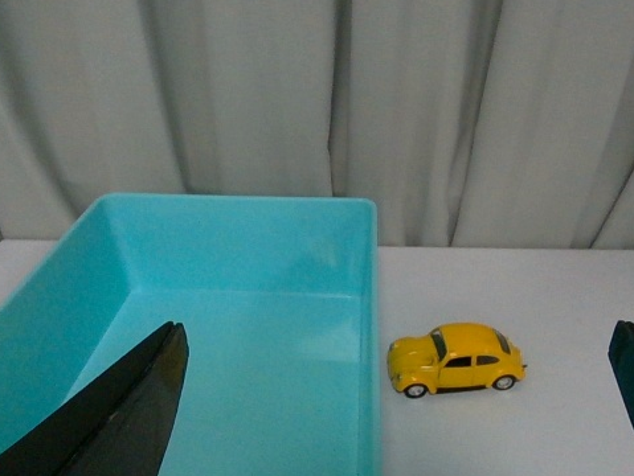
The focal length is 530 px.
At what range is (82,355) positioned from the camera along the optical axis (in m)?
0.430

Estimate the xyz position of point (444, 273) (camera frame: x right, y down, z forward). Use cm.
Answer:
(12.9, 3.5, 53.3)

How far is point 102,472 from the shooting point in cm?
7.5

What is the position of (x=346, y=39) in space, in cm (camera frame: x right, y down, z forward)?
(2.4, -16.7, 43.5)

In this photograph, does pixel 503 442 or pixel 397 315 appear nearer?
pixel 503 442

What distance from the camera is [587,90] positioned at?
43.6 centimetres

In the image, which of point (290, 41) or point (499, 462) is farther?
point (290, 41)

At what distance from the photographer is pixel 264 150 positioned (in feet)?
1.623

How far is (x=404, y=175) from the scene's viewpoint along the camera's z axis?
511 mm

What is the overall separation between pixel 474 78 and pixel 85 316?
38.4 centimetres

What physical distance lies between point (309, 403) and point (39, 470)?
0.349m

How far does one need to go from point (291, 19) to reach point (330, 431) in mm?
316

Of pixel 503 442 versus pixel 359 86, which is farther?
pixel 359 86

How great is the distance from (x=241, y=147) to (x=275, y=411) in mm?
239

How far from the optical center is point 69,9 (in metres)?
0.440

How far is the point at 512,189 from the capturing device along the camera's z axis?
510 mm

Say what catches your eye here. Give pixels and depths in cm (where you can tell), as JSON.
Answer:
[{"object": "pale curtain", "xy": [449, 64], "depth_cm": 43.4}, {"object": "white table", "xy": [608, 447]}, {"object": "teal bin", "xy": [80, 327], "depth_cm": 42.8}, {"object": "yellow beetle toy", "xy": [454, 358], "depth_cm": 38.6}]

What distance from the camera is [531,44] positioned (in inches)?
16.31
